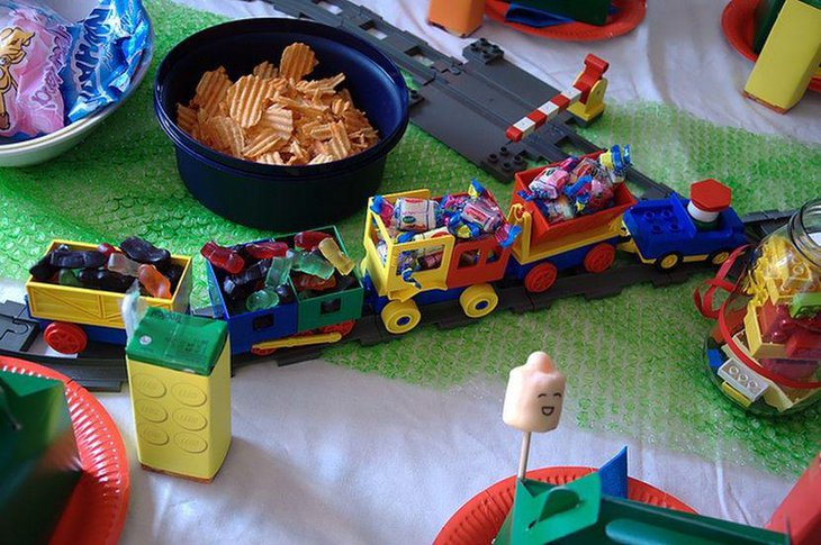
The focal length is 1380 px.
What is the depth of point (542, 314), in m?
1.276
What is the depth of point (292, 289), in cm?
115.6
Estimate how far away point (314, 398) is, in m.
1.175
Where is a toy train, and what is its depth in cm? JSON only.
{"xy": [431, 285], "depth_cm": 120.9}
